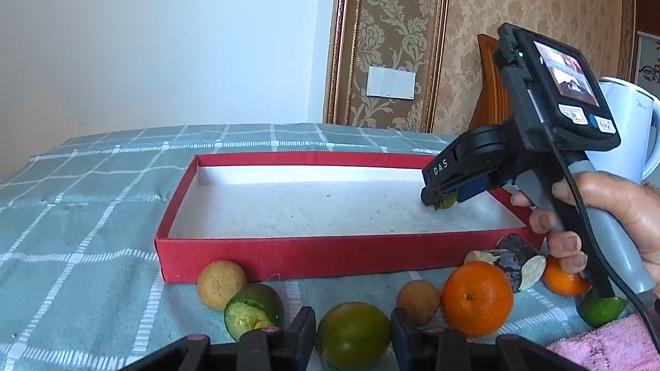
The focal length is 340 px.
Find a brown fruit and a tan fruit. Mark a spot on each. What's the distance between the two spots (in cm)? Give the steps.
Brown fruit: at (418, 296), depth ≈ 18.8 cm
Tan fruit: at (221, 280), depth ≈ 17.5 cm
Offset across the image ≈ 11.0 cm
Depth offset = 18.8 - 17.5 = 1.3 cm
Distance = √(offset across the image² + depth offset²) = √(11.0² + 1.3²) = 11.1 cm
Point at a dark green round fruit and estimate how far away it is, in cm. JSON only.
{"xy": [355, 331], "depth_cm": 13.9}
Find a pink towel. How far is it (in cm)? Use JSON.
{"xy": [620, 352], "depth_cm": 15.4}
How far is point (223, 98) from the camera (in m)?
0.798
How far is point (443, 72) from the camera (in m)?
1.071
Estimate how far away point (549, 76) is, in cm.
13.0
